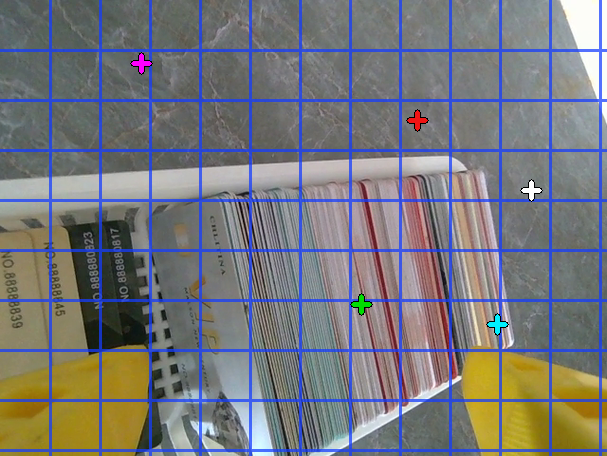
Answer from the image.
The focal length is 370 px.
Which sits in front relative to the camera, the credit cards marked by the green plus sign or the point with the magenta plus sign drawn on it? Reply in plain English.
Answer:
From the camera's viewpoint, the closer of the credit cards marked by the green plus sign and the point with the magenta plus sign drawn on it is the credit cards marked by the green plus sign.
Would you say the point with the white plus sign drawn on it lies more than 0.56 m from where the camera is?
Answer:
no
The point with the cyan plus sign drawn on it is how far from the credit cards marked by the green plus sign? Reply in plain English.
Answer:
distance from the credit cards marked by the green plus sign to the point with the cyan plus sign drawn on it is roughly 0.081 m
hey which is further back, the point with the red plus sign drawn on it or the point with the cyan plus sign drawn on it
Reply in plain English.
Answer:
Comparing how far the point with the red plus sign drawn on it and the point with the cyan plus sign drawn on it are from the camera, the farther is the point with the red plus sign drawn on it.
